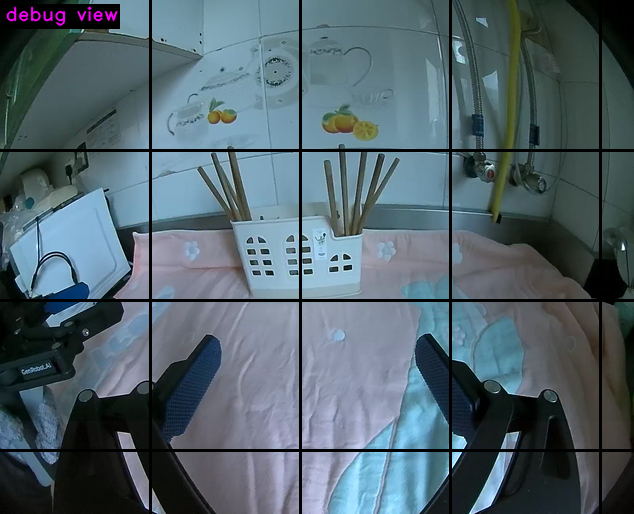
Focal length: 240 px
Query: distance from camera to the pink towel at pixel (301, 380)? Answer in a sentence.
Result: It's roughly 27.0 centimeters from the lens.
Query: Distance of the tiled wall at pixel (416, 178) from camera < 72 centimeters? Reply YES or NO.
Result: YES
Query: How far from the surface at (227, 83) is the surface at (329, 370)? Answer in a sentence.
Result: The distance is about 51.7 centimeters.
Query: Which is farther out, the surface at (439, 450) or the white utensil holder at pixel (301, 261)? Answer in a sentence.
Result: The more distant is the white utensil holder at pixel (301, 261).
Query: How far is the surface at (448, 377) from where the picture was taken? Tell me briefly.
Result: 7.3 centimeters.
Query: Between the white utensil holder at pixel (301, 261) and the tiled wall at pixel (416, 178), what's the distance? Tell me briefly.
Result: About 26.7 centimeters, straight-line.
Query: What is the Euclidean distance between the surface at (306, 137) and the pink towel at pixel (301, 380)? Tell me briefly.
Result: ~39.2 centimeters
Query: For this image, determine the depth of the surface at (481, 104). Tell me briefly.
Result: Looks like 29.8 centimeters.
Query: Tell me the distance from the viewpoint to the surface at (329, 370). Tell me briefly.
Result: 27.9 centimeters or so.
